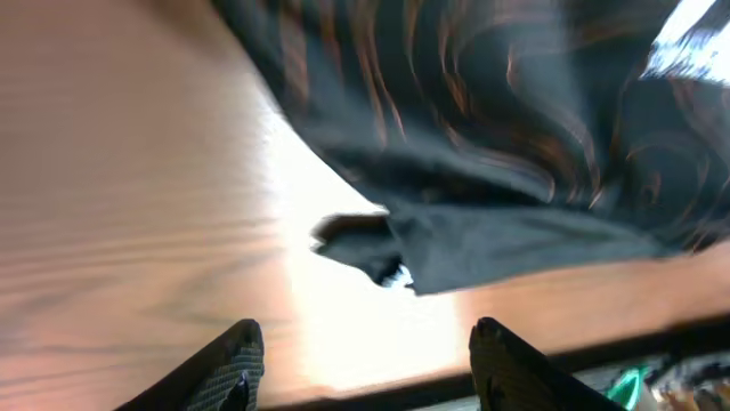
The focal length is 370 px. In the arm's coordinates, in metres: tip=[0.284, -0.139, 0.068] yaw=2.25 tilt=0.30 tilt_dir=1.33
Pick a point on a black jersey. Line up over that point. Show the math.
Black jersey: pixel (491, 137)
Going straight down, the gripper lands at: (331, 169)
Error right in the picture ≈ 0.069 m
Error up in the picture ≈ 0.009 m
Picture right, in the arm's axes = (cos(yaw), sin(yaw)) = (cos(2.25), sin(2.25)) = (-0.628, 0.778)
Picture up, in the arm's axes = (-sin(yaw), cos(yaw)) = (-0.778, -0.628)
Move = error right * picture right + error up * picture up = 0.069 * (-0.628, 0.778) + 0.009 * (-0.778, -0.628) = (-0.050, 0.048) m
Goal = tip + move = (0.284, -0.139) + (-0.050, 0.048) = (0.234, -0.091) m
Length of the move = sqrt((-0.050)^2 + 0.048^2) = 0.069 m
Already lined up (within 0.02 m)? 0.069 >= 0.02, so no
